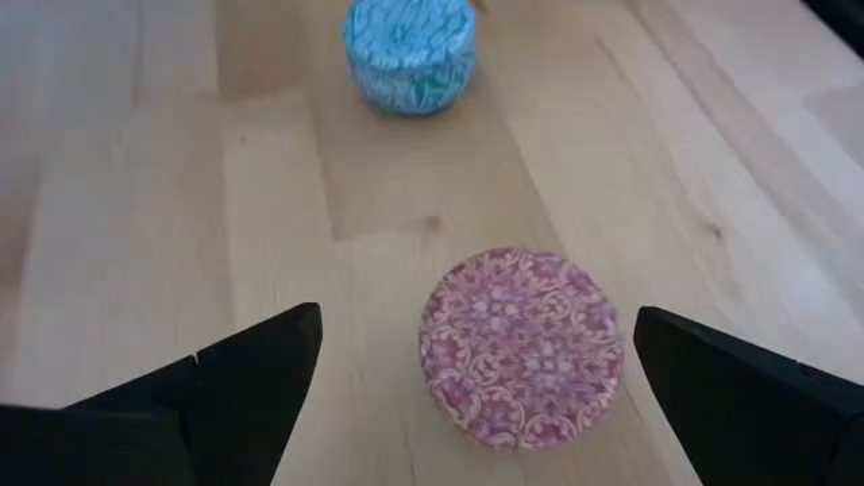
Prompt: Sighting down the gripper, is the pink disc @ [520, 339] within 1 centimeter of that line?
[A] No
[B] Yes
Response: A

Prompt: The gripper should point straight at the round blue patterned tin @ [407, 35]. How far must it move in each in-plane direction?
[A] 2.4 centimeters to the left / 7.8 centimeters up
[B] 2.4 centimeters to the left / 7.8 centimeters down
[C] 2.4 centimeters to the right / 7.8 centimeters up
[D] 2.4 centimeters to the right / 7.8 centimeters down
Response: A

Prompt: How far forward of the tool tip is the round blue patterned tin @ [407, 35], along the tool axis?
[A] 8.4 centimeters
[B] 12.0 centimeters
[C] 5.9 centimeters
Response: B

